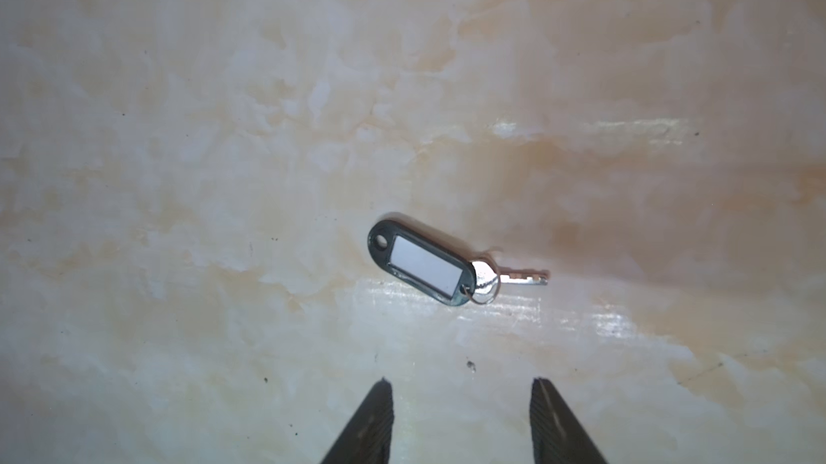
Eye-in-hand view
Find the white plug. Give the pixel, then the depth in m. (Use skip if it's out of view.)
skip

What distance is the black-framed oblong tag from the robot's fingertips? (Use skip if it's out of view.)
0.051m.

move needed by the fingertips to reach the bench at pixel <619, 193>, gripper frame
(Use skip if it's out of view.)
skip

